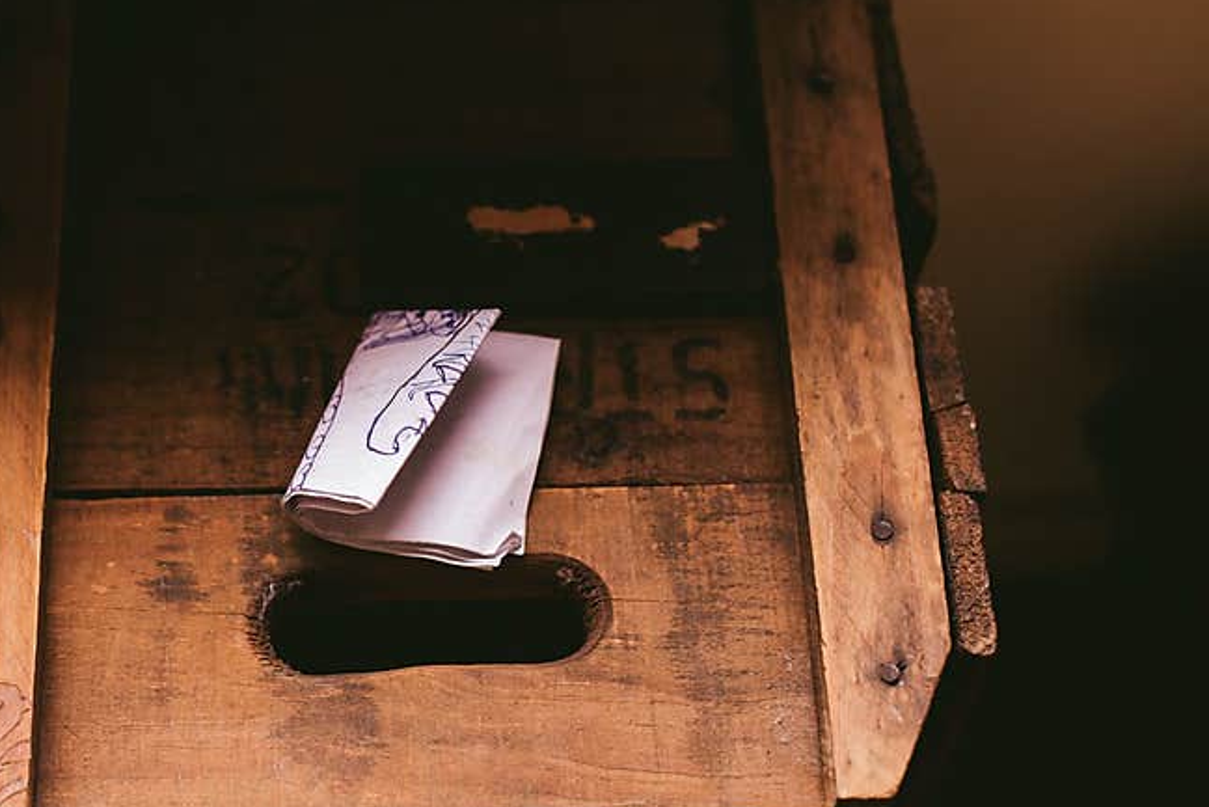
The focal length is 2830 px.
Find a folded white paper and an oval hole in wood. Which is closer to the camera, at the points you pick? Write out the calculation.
Folded white paper: pixel (431, 438), depth ≈ 79.2 cm
Oval hole in wood: pixel (433, 614), depth ≈ 87.7 cm
Depths: 79.2 < 87.7
Closer to the camera: folded white paper
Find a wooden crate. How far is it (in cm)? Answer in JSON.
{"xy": [239, 304], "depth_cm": 82.1}
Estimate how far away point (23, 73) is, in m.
0.834
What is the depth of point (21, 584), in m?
0.767
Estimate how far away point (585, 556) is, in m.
0.779
